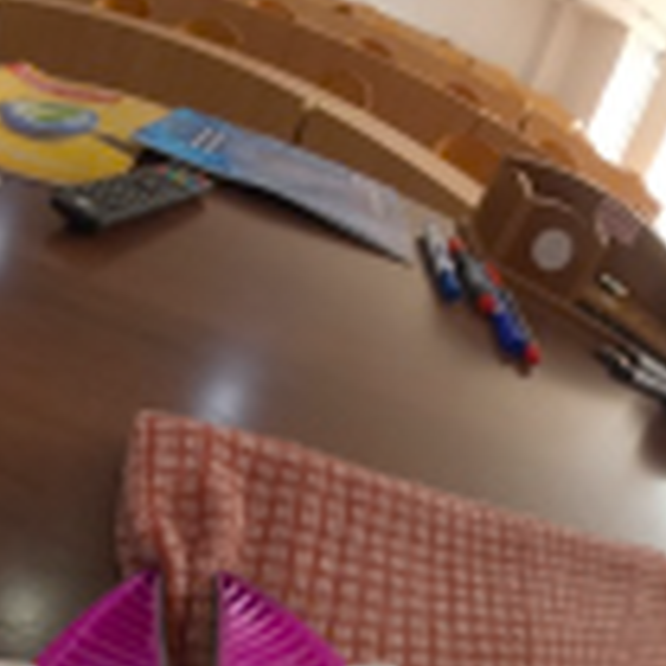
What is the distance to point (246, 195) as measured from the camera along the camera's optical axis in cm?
49.2

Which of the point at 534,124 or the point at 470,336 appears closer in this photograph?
the point at 470,336

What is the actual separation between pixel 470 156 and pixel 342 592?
2594 millimetres

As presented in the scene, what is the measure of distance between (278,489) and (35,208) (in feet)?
0.85

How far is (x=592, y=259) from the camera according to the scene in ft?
1.94

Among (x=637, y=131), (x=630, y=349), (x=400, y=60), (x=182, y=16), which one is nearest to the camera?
(x=630, y=349)

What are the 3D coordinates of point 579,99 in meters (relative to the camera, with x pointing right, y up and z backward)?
(3.246, 2.850, -6.019)

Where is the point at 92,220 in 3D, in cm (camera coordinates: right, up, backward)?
(-14.7, 7.3, -32.4)

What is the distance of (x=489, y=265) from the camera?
0.58 m

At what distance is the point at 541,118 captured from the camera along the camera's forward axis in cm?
364.6

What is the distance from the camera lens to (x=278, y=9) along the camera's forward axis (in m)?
3.40

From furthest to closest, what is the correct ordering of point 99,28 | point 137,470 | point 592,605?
point 99,28 → point 592,605 → point 137,470

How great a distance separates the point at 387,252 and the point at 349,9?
4983mm

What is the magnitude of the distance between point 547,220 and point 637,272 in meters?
0.25

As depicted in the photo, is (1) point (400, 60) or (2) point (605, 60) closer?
(1) point (400, 60)

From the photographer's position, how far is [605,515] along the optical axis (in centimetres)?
35.2

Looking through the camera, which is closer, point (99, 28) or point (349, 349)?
point (349, 349)

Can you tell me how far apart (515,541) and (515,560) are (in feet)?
0.04

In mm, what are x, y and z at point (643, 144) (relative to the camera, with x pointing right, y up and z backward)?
(3455, 1978, -4992)

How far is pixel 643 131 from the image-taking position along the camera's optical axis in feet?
16.48

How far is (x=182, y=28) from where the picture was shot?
8.466 feet

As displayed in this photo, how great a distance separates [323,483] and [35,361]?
14.7 cm

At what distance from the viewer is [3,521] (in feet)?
0.56
